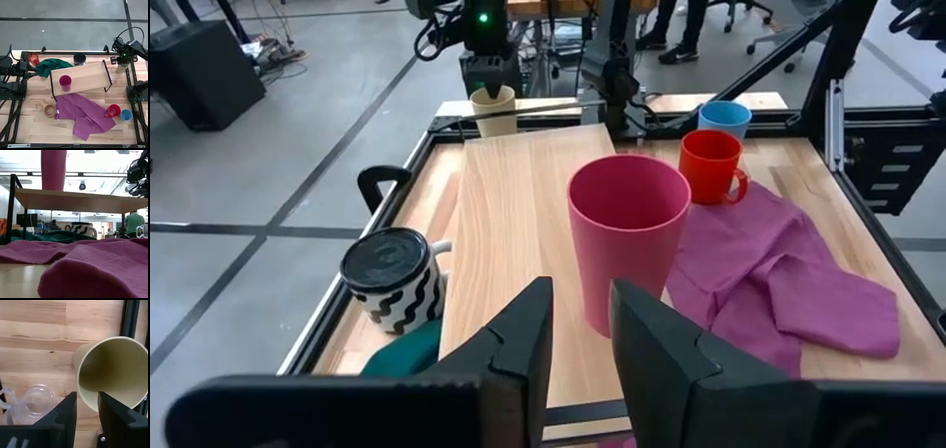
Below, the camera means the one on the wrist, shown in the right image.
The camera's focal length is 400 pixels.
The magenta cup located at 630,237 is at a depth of 22.7 cm.
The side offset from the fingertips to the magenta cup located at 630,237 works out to 3.4 cm to the right.
